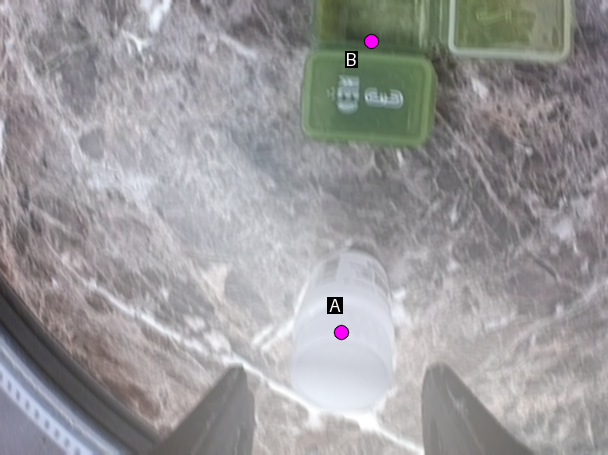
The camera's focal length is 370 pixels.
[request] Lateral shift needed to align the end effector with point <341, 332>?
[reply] 1 mm right.
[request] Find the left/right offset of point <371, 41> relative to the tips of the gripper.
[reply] 11 mm right.
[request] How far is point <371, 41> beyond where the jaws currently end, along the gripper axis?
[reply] 67 mm.
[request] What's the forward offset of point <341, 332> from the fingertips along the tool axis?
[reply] 6 mm.
